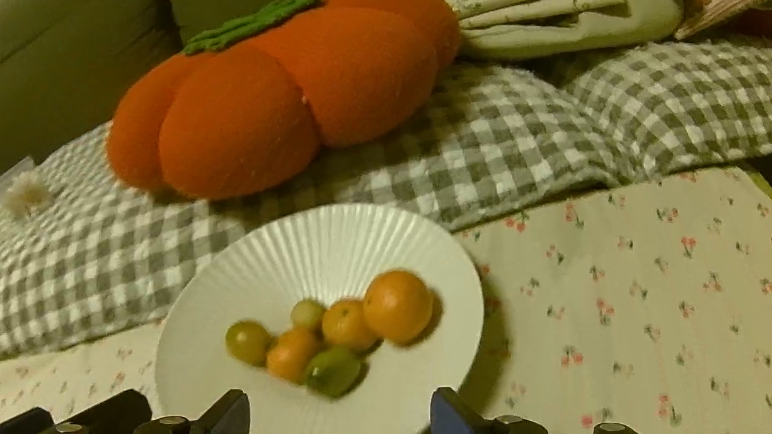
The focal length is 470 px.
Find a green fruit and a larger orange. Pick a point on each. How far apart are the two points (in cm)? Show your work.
Green fruit: pixel (331, 374), depth ≈ 26.1 cm
Larger orange: pixel (397, 300), depth ≈ 25.4 cm
Difference across the image ≈ 5.5 cm
Depth difference = 26.1 − 25.4 = 0.7 cm
Total distance = √(difference across the image² + depth difference²) = √(5.5² + 0.7²) = 5.5 cm
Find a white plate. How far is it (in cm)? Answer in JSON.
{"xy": [328, 252], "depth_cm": 33.7}
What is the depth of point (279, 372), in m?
0.280
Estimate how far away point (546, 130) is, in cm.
33.9
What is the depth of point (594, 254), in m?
0.285
